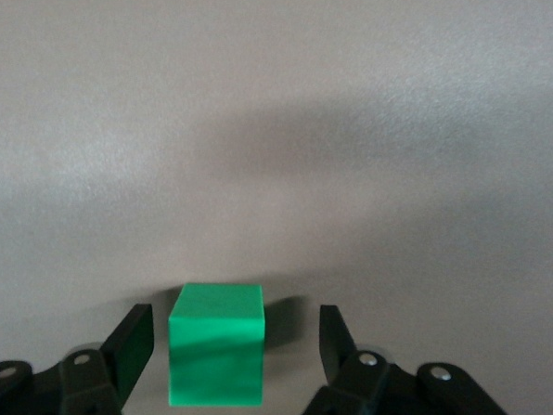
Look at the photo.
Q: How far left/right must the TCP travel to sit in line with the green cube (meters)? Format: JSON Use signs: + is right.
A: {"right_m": -0.005}
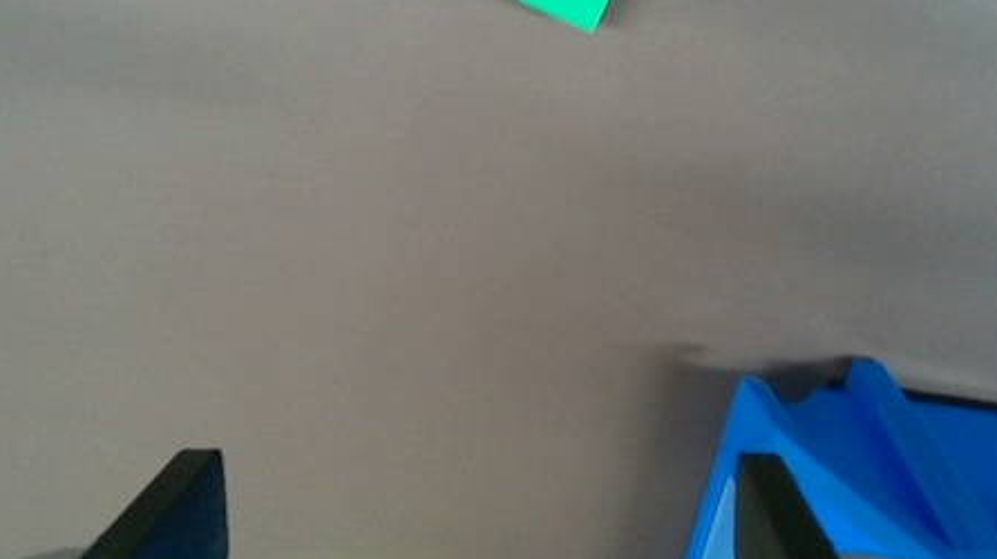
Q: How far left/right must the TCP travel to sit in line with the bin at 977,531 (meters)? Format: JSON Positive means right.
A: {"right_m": 0.195}
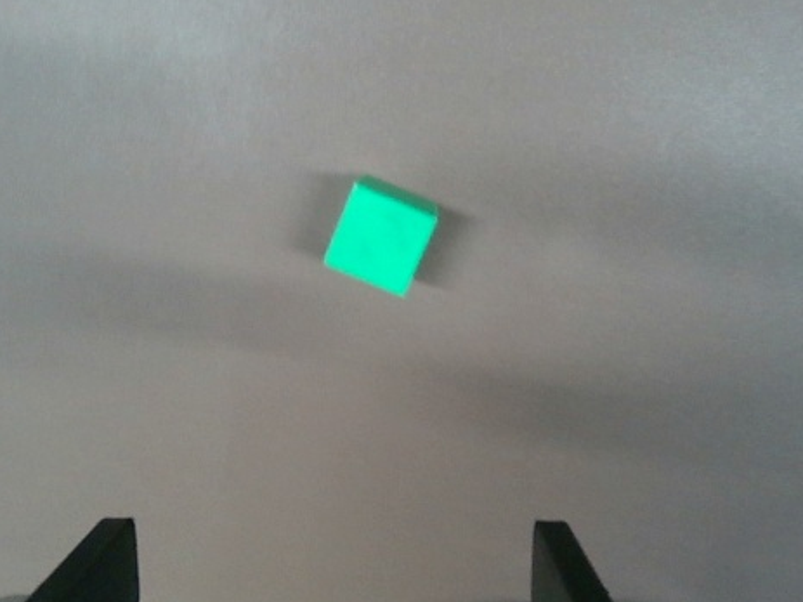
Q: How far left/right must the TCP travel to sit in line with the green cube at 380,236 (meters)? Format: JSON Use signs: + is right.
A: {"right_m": 0.011}
